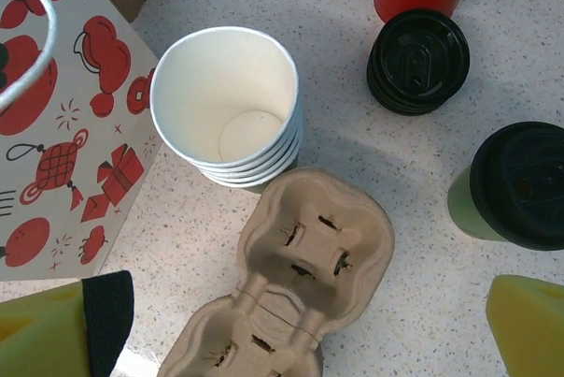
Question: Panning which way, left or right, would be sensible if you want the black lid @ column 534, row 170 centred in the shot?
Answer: Right.

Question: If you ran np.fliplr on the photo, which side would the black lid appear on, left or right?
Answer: Left.

